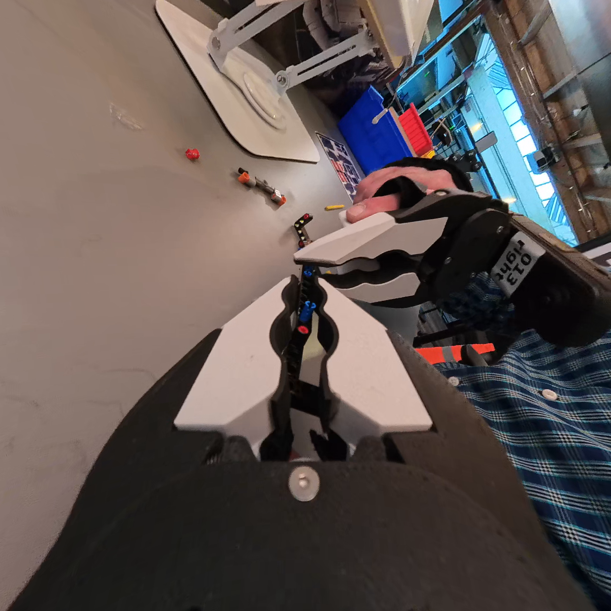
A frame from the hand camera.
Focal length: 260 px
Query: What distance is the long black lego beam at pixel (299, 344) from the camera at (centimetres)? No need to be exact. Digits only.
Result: 12
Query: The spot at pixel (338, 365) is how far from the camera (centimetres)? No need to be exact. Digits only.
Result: 8
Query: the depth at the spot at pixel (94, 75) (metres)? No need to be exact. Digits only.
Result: 0.17
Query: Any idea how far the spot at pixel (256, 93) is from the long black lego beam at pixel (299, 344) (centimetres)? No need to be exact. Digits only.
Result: 36
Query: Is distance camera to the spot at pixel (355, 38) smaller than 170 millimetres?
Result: nope
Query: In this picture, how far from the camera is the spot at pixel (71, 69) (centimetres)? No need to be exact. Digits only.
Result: 16
